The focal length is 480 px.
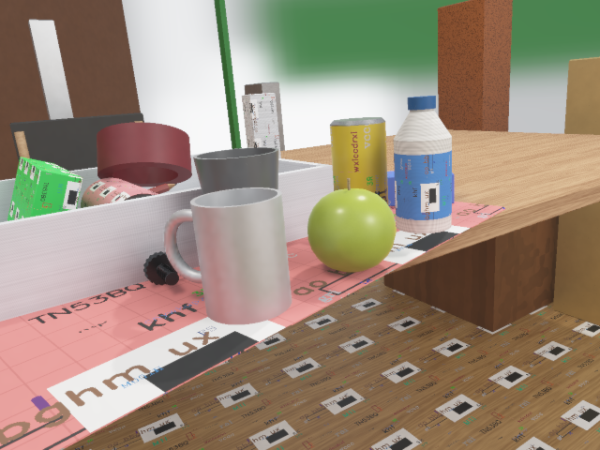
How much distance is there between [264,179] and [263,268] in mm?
102

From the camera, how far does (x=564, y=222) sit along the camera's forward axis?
5.588 feet

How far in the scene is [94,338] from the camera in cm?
34.6

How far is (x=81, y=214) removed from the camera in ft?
1.34

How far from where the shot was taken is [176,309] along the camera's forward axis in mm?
381

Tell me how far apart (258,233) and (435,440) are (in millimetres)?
1106

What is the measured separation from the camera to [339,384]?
4.889 ft

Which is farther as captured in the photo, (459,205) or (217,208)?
(459,205)

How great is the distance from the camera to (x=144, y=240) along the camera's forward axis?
442 mm

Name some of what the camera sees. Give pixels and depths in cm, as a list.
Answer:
- mug [236, 253]: 33.1 cm
- can [360, 155]: 54.1 cm
- bottle [423, 170]: 49.7 cm

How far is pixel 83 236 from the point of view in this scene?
413 mm

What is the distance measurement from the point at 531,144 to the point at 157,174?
894 millimetres

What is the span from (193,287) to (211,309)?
0.246 ft

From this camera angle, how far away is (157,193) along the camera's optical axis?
511 mm

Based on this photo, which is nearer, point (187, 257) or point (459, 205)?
point (187, 257)

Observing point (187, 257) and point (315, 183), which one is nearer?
point (187, 257)

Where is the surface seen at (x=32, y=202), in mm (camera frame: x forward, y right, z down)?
(470, -252, -22)

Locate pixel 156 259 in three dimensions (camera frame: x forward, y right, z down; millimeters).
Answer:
(427, -125, 30)
